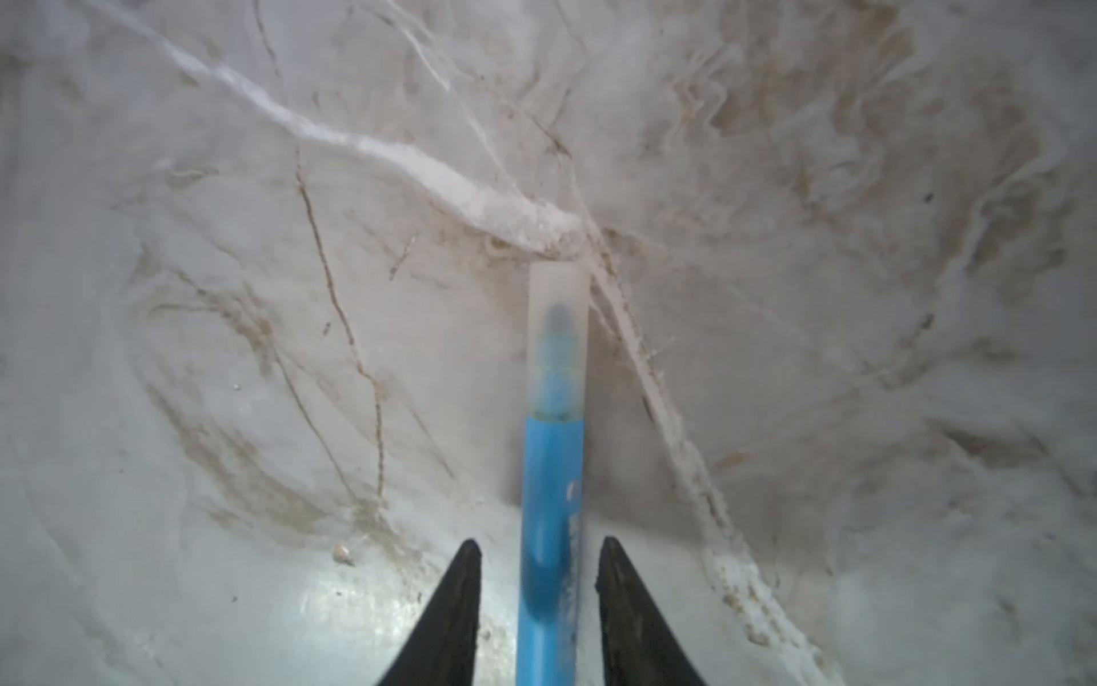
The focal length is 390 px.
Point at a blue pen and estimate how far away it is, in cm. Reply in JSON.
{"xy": [554, 353], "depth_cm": 10.2}
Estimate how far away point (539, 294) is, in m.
0.105
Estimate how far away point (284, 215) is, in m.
0.118
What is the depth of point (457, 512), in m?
0.114
